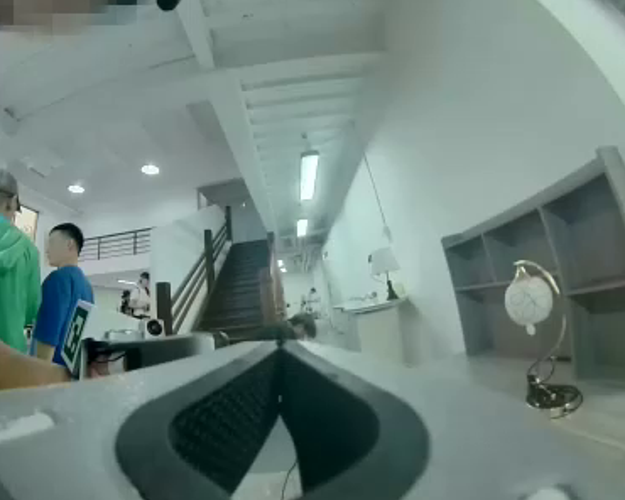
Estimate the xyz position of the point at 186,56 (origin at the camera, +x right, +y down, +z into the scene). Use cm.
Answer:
(-86.6, -134.6, 134.1)

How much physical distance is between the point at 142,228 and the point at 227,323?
3.747 metres

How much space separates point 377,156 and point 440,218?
3.175 ft

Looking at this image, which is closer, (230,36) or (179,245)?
(230,36)

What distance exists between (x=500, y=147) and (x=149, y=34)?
2091 mm

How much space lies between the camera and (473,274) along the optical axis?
1201 millimetres

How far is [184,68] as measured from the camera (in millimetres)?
1361

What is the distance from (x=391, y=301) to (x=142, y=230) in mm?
5968

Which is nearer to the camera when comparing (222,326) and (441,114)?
(441,114)

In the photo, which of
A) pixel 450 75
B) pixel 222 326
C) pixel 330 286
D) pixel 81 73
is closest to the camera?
pixel 450 75

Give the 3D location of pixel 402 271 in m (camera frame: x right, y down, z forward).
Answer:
(0.769, 0.188, 2.159)

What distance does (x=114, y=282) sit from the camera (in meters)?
5.297

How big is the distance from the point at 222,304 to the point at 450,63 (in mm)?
4326

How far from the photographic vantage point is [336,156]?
305.7 centimetres

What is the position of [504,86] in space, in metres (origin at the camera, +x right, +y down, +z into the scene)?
(0.775, -0.601, 0.764)

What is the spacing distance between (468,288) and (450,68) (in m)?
1.057

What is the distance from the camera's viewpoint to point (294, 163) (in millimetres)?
3065

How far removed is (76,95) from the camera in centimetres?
127.0

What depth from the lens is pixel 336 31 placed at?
55.02 inches

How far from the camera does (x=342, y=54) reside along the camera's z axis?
1.444m

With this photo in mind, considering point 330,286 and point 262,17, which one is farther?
point 330,286

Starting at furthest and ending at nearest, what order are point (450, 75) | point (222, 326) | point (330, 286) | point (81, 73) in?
point (330, 286) → point (222, 326) → point (81, 73) → point (450, 75)

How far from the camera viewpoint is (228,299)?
431.4 cm
